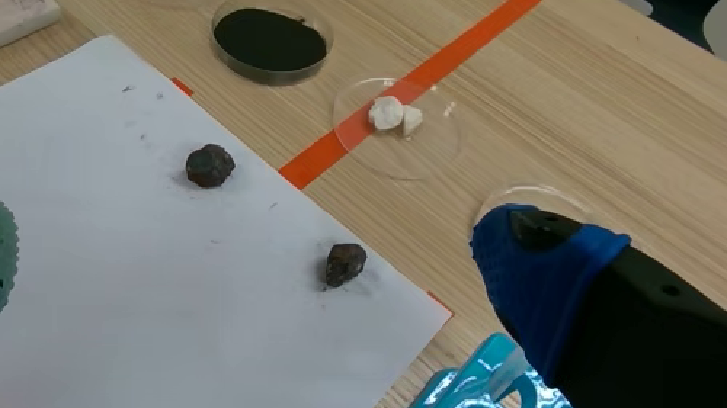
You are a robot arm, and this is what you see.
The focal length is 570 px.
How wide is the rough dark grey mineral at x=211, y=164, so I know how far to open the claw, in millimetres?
26
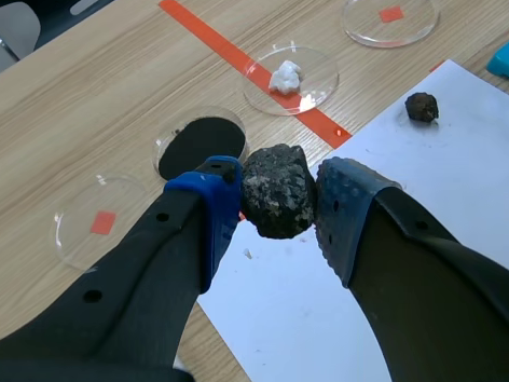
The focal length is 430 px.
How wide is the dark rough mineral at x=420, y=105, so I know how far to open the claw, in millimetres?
23
